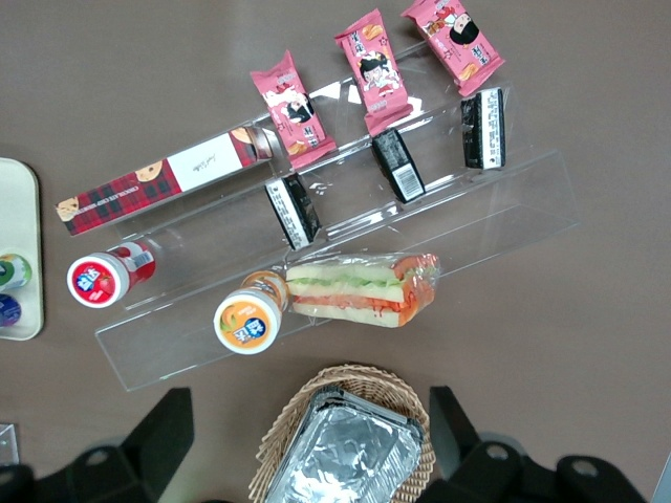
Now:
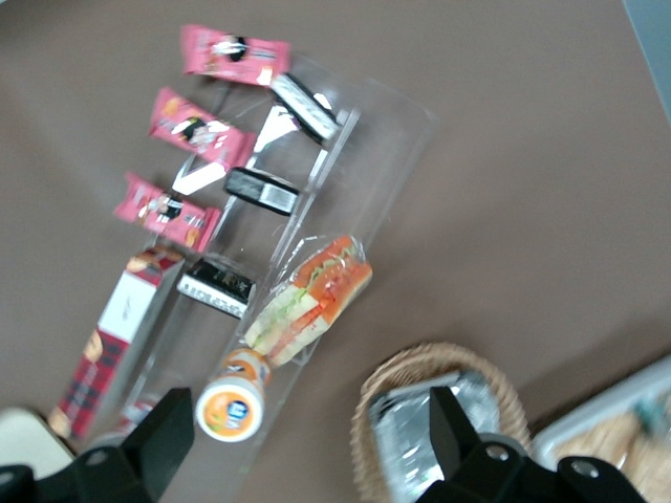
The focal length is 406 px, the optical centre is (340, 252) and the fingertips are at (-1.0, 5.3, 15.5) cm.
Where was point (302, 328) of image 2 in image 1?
[364, 307]
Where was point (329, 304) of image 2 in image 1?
[406, 308]
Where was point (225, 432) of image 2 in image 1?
[230, 337]
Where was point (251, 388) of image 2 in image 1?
[277, 317]
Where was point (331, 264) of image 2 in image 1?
[417, 273]
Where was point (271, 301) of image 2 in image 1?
[347, 262]
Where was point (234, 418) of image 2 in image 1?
[246, 332]
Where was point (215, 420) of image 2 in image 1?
[229, 322]
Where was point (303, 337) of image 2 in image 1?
[356, 314]
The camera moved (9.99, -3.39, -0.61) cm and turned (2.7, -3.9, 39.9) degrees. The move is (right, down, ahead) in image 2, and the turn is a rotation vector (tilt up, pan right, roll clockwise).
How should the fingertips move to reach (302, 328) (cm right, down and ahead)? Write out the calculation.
Same point in image 1: (364, 307)
Lens distortion: small
With the camera's turn undone = (364, 307) rotated by (-2.7, 3.9, -39.9) degrees = (427, 288)
Shift in x = 427 - 302 = 125 px
Pixels from centre = 427 - 340 = 87 px
Depth = (focal length * move right - pixels from centre * move ahead) / shift = (406 * 9.99 - 87 * (-0.61)) / 125 = (4055.94 - (-53.07)) / 125 = 4109.01 / 125 = 32.9 cm
Right of the camera = (x - centre x) * depth / focal length = (302 - 340) * 32.9 / 406 = -3.1 cm
Down from the camera = (y - centre y) * depth / focal length = (328 - 252) * 32.9 / 406 = 6.2 cm
Offset = (right, down, depth) - fingertips = (-3.1, 6.2, 32.9) - (-1.0, 5.3, 15.5) = (-2.1, 0.9, 17.4) cm
Between the fingers? no
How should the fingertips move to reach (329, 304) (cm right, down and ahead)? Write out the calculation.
Same point in image 1: (406, 308)
Lens distortion: small
With the camera's turn undone = (406, 308) rotated by (-2.7, 3.9, -39.9) degrees = (461, 261)
Shift in x = 461 - 329 = 132 px
Pixels from centre = 461 - 340 = 121 px
Depth = (focal length * move right - pixels from centre * move ahead) / shift = (406 * 9.99 - 121 * (-0.61)) / 132 = (4055.94 - (-73.81)) / 132 = 4129.75 / 132 = 31.3 cm
Right of the camera = (x - centre x) * depth / focal length = (329 - 340) * 31.3 / 406 = -0.8 cm
Down from the camera = (y - centre y) * depth / focal length = (304 - 252) * 31.3 / 406 = 4.0 cm
Offset = (right, down, depth) - fingertips = (-0.8, 4.0, 31.3) - (-1.0, 5.3, 15.5) = (0.2, -1.3, 15.8) cm
Between the fingers? no
